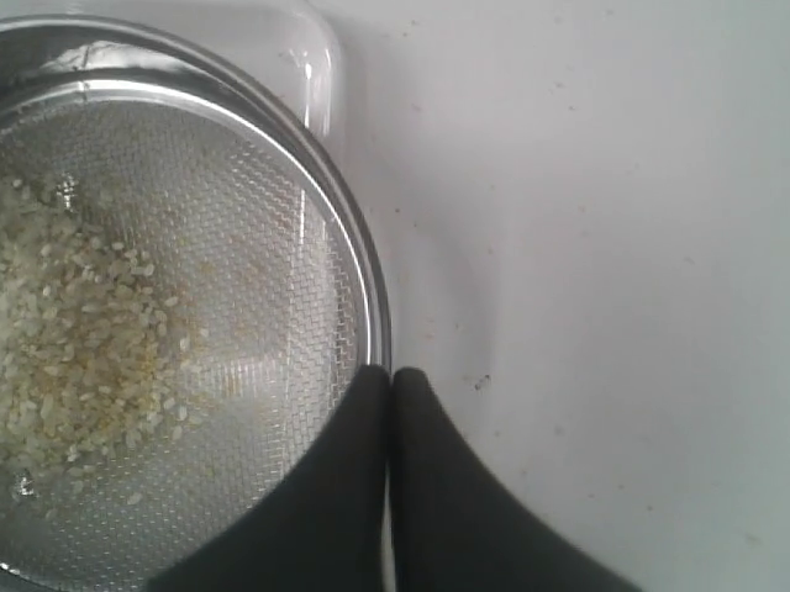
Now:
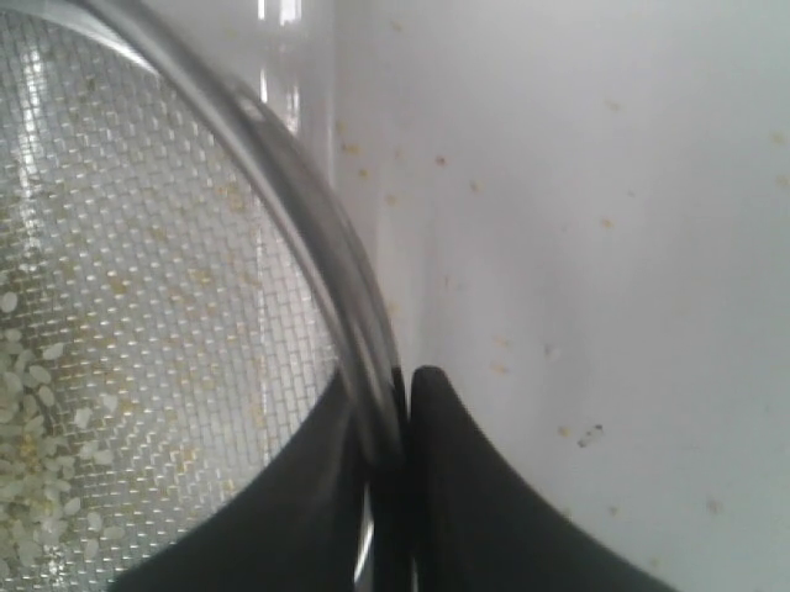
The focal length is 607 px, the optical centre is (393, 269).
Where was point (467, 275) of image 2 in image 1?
[410, 278]
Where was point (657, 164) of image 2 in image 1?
[518, 220]
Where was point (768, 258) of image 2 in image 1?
[581, 276]
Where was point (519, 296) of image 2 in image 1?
[440, 292]
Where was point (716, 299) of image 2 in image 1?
[553, 298]
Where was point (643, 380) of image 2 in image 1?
[513, 347]
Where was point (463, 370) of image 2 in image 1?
[406, 337]
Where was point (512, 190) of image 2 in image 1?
[438, 230]
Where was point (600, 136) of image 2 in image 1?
[487, 202]
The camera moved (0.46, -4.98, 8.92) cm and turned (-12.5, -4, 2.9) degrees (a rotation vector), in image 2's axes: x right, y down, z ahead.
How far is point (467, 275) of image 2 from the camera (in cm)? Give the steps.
Same point in image 1: (410, 278)
Lens distortion: small
Corrected for the turn = (410, 278) rotated by (12.5, 4, -2.9) degrees = (451, 142)
Shift in y = 142 − 275 = -133 px
Pixels from centre = 142 − 269 = -127 px
Depth = (focal length × move down − pixels from centre × move ahead) ÷ shift = (607 × (-4.98) − (-127) × 8.92) ÷ (-133) = (-3022.86 − (-1132.84)) ÷ (-133) = -1890.02 ÷ (-133) = 14.2 cm
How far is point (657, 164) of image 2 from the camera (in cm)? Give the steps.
Same point in image 1: (518, 220)
Lens distortion: small
Corrected for the turn = (518, 220) rotated by (12.5, 4, -2.9) degrees = (563, 72)
Shift in x = 563 − 657 = -94 px
Pixels from centre = 563 − 393 = 170 px
Depth = (focal length × move right − pixels from centre × move ahead) ÷ shift = (607 × 0.46 − 170 × 8.92) ÷ (-94) = (279.22 − 1516.4) ÷ (-94) = -1237.18 ÷ (-94) = 13.2 cm
